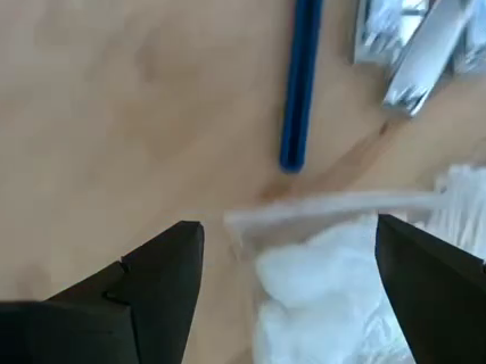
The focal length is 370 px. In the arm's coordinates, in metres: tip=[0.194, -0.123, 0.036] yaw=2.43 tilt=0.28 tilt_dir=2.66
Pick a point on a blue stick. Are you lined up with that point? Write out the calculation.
Blue stick: at (303, 57)
Spot straight below the gripper: (245, 173)
Offset right in the picture ~ 0.024 m
Offset up in the picture ~ 0.049 m
Picture right, in the arm's axes = (cos(yaw), sin(yaw)) = (cos(2.43), sin(2.43)) = (-0.757, 0.653)
Picture up, in the arm's axes = (-sin(yaw), cos(yaw)) = (-0.653, -0.757)
Move = offset right * picture right + offset up * picture up = 0.024 * (-0.757, 0.653) + 0.049 * (-0.653, -0.757) = (-0.050, -0.021) m
Goal = tip + move = (0.194, -0.123) + (-0.050, -0.021) = (0.144, -0.144) m
Distance to move = sqrt((-0.050)**2 + (-0.021)**2) = 0.054 m
Lined up (within 0.02 m)? 0.054 >= 0.02, so no
